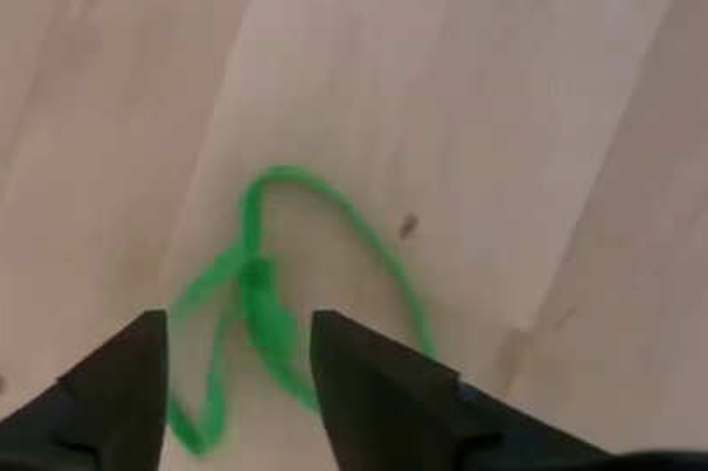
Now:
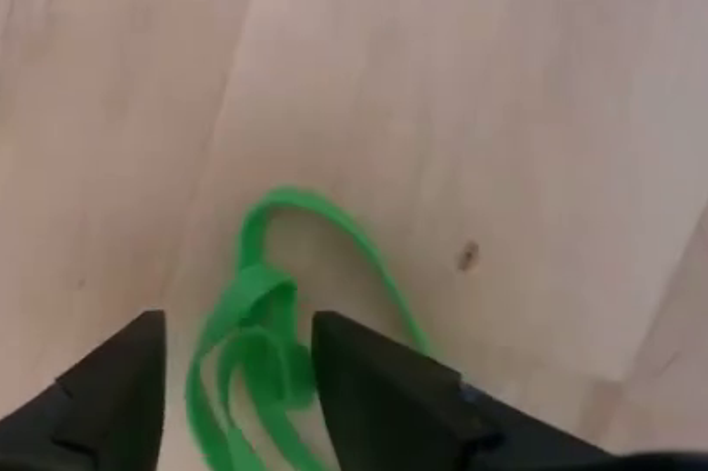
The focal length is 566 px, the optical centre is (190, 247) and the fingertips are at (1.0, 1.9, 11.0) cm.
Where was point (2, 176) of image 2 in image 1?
[35, 154]
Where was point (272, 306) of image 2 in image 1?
[260, 270]
